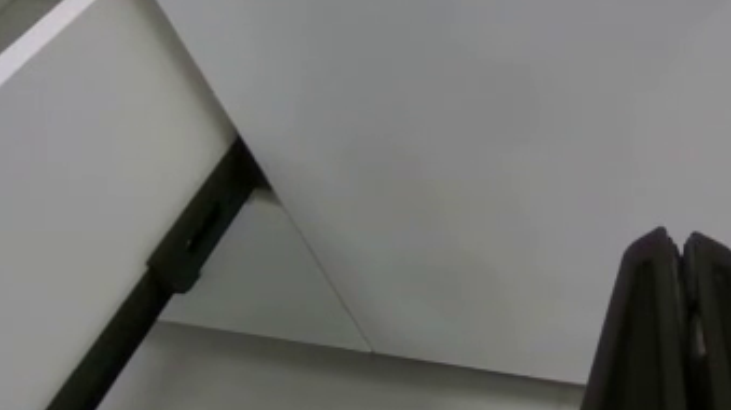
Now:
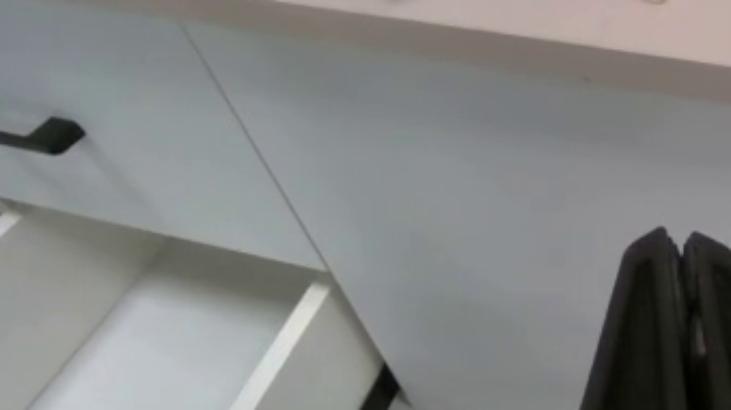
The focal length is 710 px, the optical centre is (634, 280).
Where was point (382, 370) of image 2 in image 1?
[235, 145]
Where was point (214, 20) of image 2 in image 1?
out of view
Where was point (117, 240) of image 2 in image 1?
out of view
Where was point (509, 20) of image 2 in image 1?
out of view
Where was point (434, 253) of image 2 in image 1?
out of view
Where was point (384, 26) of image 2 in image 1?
out of view
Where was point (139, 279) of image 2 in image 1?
out of view
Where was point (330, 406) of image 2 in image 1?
[147, 159]
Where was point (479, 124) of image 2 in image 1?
out of view
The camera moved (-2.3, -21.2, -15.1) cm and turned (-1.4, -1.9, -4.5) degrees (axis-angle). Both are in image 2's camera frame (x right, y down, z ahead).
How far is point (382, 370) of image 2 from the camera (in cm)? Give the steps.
Same point in image 1: (235, 145)
Lens distortion: small
With the camera's turn undone = (235, 145) rotated by (1.4, 1.9, 4.5) degrees = (276, 100)
Parallax in y = 100 - 370 = -270 px
Pixels from centre = 100 - 280 = -180 px
Depth = (focal length · move down - pixels from centre · move ahead) / parallax = (710 · (-21.2) - (-180) · (-15.1)) / (-270) = (-15052 - 2718) / (-270) = -17770 / (-270) = 65.8 cm
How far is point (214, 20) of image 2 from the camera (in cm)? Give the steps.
Same point in image 1: out of view, so can't triangulate
Depth ≈ 31.3 cm
